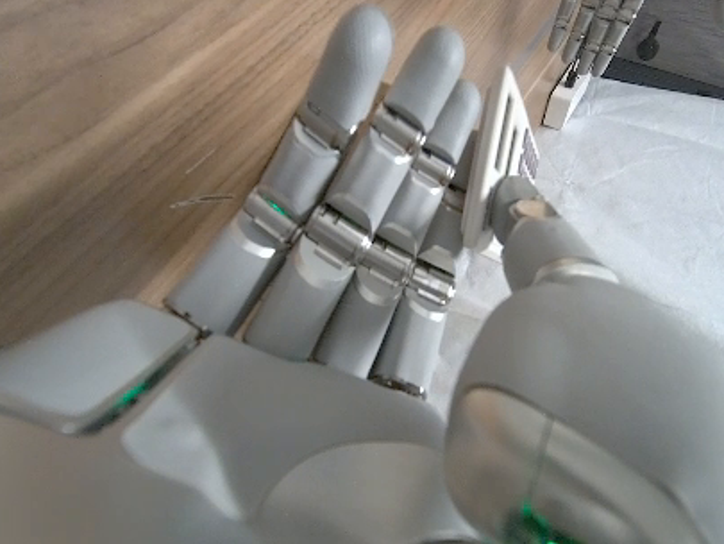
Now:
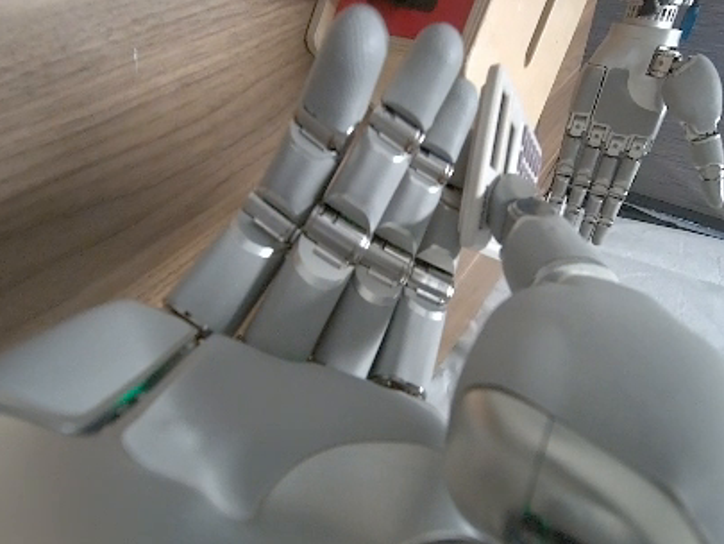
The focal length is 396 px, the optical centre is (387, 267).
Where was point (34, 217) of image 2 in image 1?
[38, 0]
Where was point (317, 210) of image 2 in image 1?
moved
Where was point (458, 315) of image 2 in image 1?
hidden
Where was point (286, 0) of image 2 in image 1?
out of view
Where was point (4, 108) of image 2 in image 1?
out of view
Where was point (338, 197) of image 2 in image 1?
moved
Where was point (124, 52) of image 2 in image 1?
out of view
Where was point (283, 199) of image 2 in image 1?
moved
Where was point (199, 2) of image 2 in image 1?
out of view
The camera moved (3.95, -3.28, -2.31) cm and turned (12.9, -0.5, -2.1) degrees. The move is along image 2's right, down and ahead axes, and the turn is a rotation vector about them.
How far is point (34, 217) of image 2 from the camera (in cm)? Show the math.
Same point in image 1: (38, 0)
Lens distortion: small, but non-square pixels can throw off triangulation
Depth ≈ 16.5 cm
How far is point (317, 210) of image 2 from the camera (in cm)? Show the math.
Same point in image 1: it moved, so can't triangulate
Depth ≈ 9.8 cm
